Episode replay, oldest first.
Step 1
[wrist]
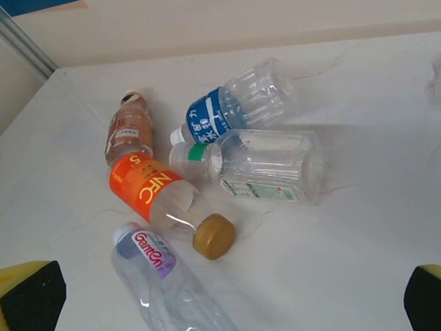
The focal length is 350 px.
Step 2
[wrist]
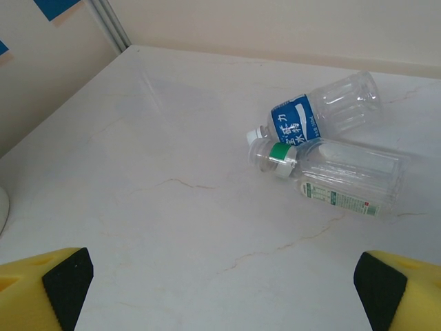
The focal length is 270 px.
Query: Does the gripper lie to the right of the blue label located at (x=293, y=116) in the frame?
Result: No
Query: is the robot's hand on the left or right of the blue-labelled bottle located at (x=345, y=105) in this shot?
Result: left
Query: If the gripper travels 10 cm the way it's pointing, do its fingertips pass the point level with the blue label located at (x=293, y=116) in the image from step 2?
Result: No
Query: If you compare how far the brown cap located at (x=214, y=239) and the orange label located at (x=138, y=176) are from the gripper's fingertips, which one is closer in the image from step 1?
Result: brown cap
